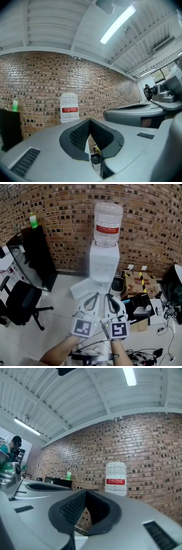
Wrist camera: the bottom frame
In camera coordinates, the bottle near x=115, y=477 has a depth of 1.9 feet.
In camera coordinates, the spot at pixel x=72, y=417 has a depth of 5.6 feet.
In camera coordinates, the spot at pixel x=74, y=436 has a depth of 5.3 feet.
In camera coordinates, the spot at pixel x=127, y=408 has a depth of 3.7 feet.
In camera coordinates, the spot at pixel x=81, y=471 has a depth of 3.7 feet.
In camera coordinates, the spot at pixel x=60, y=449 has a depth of 5.7 feet.
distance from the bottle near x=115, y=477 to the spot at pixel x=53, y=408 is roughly 7.6 feet
